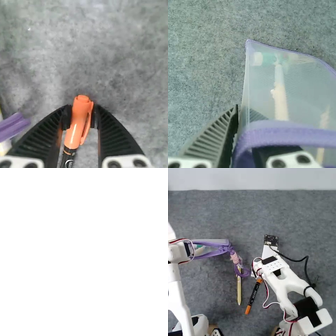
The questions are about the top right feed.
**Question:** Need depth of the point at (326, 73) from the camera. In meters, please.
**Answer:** The point at (326, 73) sits about 0.267 meters away.

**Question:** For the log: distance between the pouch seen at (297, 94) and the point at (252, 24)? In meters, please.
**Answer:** approx 0.144 meters

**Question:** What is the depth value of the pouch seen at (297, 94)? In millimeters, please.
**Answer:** It's about 253 millimeters away.

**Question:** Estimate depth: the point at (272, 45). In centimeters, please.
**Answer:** About 27.4 centimeters from the camera.

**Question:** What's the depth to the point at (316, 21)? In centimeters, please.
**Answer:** The depth is 28.7 centimeters.

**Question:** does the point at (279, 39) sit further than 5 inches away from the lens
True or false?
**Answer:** True.

